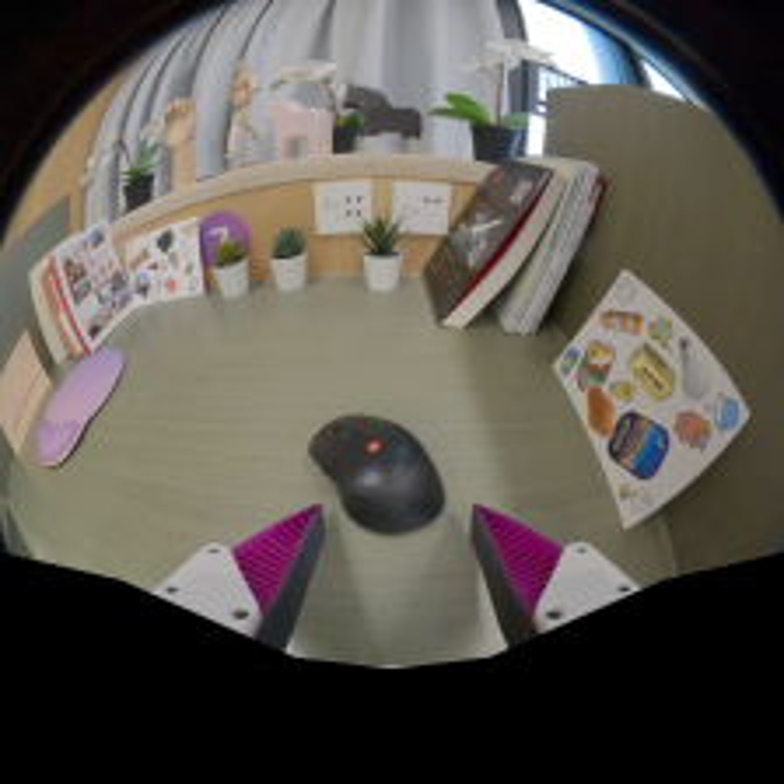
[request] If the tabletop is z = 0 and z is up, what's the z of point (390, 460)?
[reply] 0.042m.
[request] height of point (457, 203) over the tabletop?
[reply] 0.133m.
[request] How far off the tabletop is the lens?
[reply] 0.204m.
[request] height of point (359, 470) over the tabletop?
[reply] 0.040m.
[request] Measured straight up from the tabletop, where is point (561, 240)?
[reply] 0.138m.
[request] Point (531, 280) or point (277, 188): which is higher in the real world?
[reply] Point (277, 188).
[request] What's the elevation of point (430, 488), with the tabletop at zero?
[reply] 0.030m.
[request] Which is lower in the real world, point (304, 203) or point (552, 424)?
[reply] Point (552, 424).
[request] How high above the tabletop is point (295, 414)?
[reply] 0.000m.
